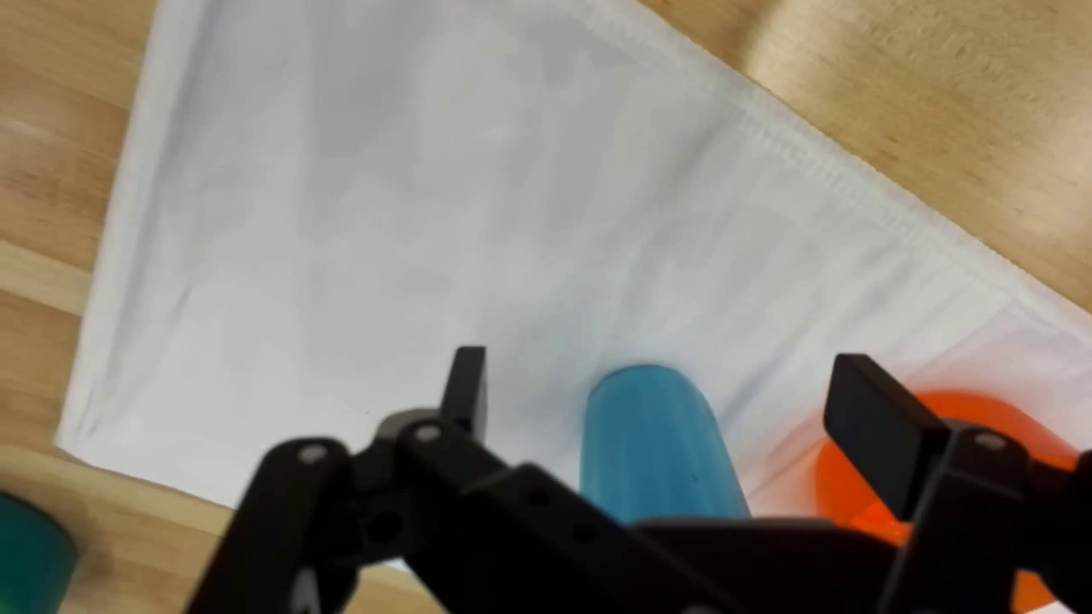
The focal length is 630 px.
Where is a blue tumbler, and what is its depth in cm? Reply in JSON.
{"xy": [658, 472], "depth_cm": 21.0}
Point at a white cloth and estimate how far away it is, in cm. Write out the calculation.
Location: (430, 176)
Edges: (100, 252), (992, 252)
Apparent size = 992 - 100 = 892 px
Physical size ≈ 34.2 cm
Depth = focal length × physical size / apparent size = 630 × 34.2 / 892 = 24.2 cm
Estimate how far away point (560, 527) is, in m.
0.084
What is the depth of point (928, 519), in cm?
8.7
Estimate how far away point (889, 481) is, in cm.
13.3
